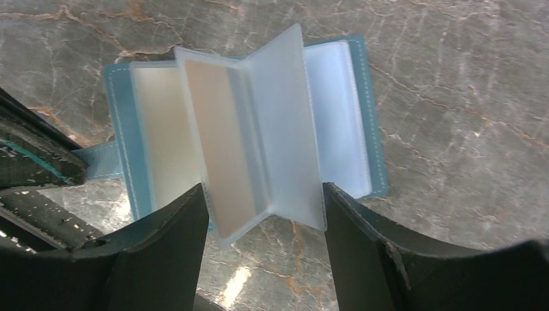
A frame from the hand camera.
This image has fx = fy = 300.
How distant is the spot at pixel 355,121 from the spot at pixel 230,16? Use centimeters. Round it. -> 10 cm
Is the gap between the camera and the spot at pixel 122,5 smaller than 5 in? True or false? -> false
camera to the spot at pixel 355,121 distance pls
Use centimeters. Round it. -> 18 cm
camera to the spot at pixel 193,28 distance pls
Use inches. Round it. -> 7 in
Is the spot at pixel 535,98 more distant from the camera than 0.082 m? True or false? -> true
